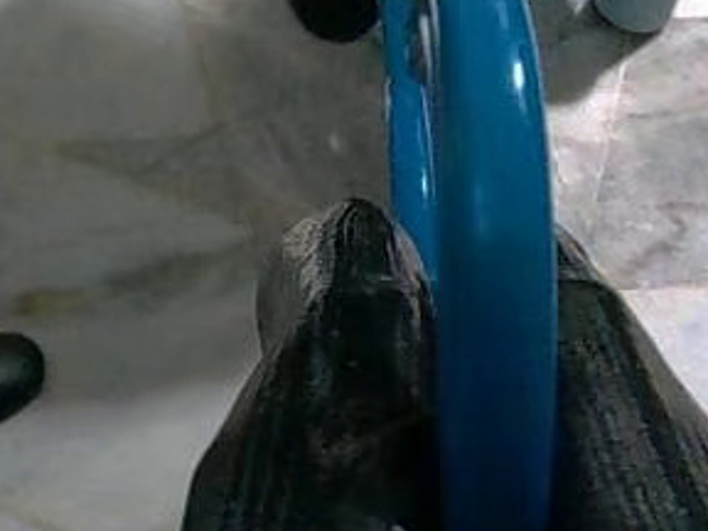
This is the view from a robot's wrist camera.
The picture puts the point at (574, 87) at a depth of 98.7 centimeters.
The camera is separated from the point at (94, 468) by 76.5 centimeters.
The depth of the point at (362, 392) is 6.4 centimeters.
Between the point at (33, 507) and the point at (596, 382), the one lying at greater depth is the point at (33, 507).
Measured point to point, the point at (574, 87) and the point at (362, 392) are 96.6 centimeters apart.
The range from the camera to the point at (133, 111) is 89.5 centimeters.
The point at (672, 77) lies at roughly 101.5 centimeters from the camera.
